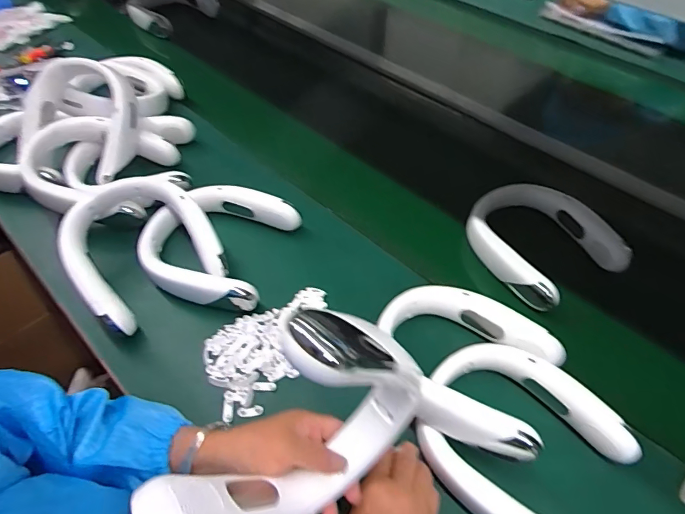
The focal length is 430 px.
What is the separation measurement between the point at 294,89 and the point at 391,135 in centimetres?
49.9

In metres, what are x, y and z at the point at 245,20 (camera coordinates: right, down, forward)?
(-0.403, -0.982, 1.774)

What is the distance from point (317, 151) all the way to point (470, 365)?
0.52 metres

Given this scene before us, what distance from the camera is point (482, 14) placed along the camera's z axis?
1.32m

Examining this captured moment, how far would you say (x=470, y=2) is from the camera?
4.390ft

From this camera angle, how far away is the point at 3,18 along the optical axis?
3.012ft

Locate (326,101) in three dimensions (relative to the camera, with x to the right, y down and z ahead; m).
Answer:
(-0.076, -0.729, 1.999)

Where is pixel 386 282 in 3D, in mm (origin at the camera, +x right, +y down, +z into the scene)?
(71, 41, 684)

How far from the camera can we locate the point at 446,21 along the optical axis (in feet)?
4.53

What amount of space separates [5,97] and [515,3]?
132.7 cm

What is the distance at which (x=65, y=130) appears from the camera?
0.67 m

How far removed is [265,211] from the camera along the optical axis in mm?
656

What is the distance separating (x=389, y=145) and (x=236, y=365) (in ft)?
5.53

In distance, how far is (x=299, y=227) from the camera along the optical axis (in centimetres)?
69.4

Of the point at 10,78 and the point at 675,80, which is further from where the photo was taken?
the point at 675,80

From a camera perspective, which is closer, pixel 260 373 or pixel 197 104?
pixel 260 373

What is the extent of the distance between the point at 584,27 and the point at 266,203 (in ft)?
3.62

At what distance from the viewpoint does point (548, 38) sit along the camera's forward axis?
1.26 metres

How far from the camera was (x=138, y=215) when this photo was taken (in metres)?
0.63

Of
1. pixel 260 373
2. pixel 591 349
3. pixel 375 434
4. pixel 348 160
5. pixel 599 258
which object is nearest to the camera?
pixel 375 434

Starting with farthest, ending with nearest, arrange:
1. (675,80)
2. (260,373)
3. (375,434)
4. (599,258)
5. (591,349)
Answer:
1. (675,80)
2. (599,258)
3. (591,349)
4. (260,373)
5. (375,434)

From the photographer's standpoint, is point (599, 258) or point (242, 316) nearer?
point (242, 316)

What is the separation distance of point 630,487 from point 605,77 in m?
1.17
